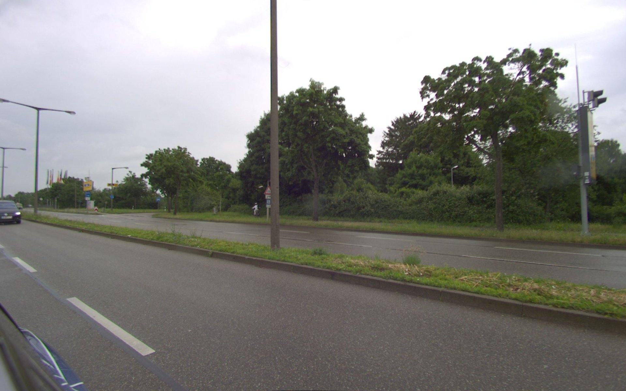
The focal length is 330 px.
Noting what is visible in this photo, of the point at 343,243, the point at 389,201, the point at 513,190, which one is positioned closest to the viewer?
the point at 343,243

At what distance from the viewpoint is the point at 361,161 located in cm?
2263

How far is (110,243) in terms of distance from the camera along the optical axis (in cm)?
1221

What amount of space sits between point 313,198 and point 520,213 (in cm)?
1789

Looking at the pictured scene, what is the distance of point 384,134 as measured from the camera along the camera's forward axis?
182ft

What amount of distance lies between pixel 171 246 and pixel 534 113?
49.6ft

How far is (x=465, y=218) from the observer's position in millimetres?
22442

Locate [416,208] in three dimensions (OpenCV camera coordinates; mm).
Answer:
(8437, 1072, 25424)

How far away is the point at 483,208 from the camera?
875 inches

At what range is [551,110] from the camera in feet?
48.5

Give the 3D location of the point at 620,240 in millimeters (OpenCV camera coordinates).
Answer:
(12023, 1724, 12531)

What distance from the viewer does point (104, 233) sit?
14.5 m

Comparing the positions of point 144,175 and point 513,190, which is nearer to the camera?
point 513,190

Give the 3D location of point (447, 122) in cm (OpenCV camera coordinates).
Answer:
(752, -380, 1763)

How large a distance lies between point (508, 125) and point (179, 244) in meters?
16.0

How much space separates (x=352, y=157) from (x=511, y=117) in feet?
36.2

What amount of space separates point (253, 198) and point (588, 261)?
3629cm

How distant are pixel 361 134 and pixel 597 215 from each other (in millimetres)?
28171

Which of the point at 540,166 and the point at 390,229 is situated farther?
the point at 540,166

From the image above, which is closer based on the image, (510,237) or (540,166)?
(510,237)

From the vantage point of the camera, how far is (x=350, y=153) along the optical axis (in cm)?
2340

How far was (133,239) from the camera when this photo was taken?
12.0 m

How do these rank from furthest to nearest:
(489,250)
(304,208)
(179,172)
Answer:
(179,172)
(304,208)
(489,250)
